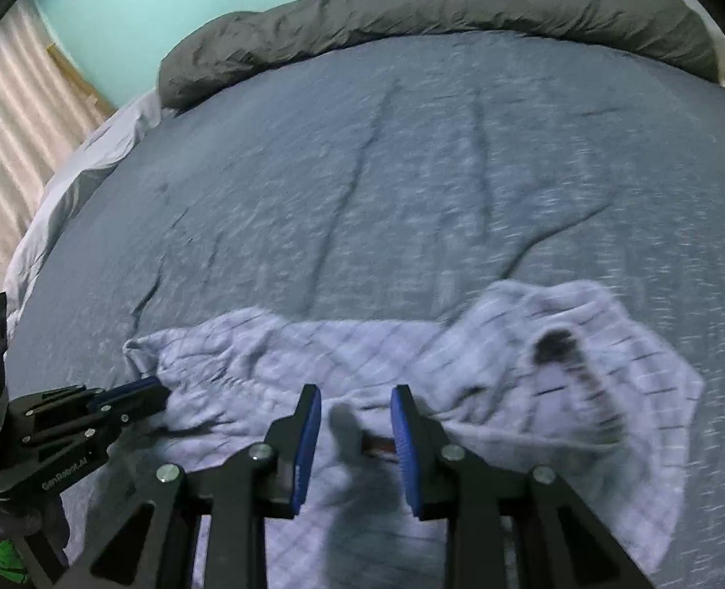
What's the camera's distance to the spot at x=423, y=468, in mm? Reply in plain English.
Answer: Seen from the camera, the spot at x=423, y=468 lies at a depth of 72 mm.
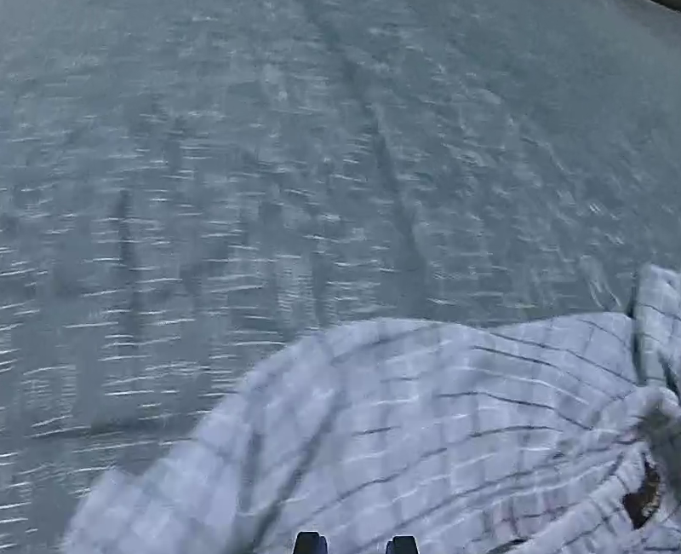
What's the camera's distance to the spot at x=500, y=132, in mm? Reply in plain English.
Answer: Seen from the camera, the spot at x=500, y=132 lies at a depth of 288 mm.
